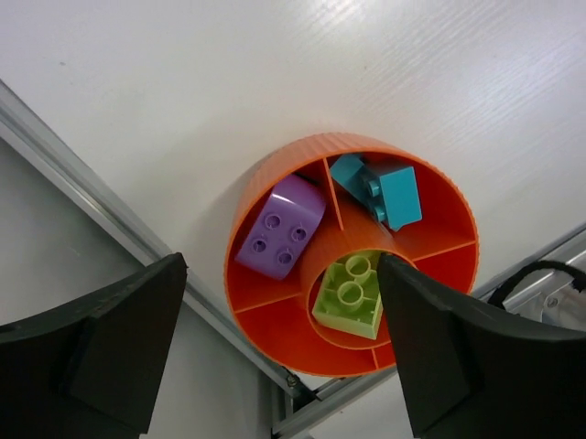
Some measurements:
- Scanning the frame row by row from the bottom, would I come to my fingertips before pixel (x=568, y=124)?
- Yes.
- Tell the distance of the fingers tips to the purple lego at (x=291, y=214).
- 4.9 cm.
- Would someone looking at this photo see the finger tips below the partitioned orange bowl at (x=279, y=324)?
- No.
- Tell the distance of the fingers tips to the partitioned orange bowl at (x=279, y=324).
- 10.3 cm.
